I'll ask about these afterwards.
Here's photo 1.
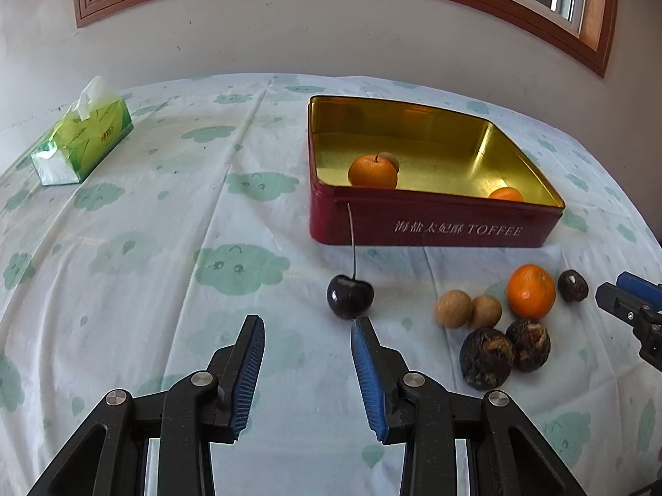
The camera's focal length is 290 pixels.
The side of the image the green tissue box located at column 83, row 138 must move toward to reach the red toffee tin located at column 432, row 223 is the right.
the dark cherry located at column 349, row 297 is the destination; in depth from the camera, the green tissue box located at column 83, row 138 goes closer
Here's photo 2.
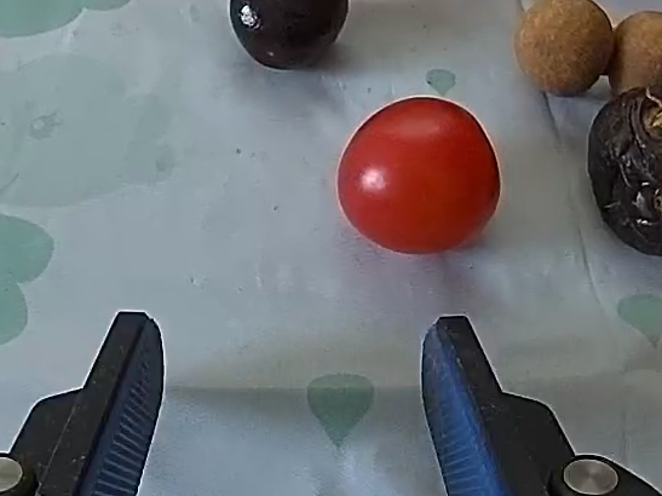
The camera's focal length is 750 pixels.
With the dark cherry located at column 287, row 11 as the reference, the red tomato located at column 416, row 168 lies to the right in the picture.
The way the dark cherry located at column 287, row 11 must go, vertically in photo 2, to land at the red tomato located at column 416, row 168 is down.
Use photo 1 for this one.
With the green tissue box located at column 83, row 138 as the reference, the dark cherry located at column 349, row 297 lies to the right in the picture.
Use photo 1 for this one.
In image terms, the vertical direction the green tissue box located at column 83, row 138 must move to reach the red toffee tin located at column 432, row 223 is down.
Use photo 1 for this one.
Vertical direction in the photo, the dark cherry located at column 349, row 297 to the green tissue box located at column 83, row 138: up.
